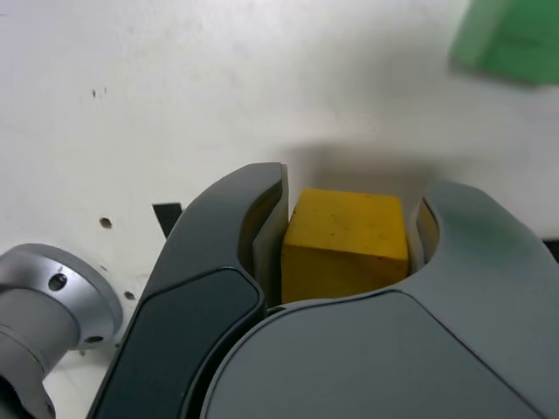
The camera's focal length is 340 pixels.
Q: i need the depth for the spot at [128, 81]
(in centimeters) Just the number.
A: 18.0
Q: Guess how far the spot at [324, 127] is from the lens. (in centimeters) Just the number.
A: 17.4
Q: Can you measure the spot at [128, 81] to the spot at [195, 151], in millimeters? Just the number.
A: 50
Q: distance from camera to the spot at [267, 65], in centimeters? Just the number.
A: 16.4
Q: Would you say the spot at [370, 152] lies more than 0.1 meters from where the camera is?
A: Yes
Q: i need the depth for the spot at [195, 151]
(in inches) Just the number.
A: 7.6
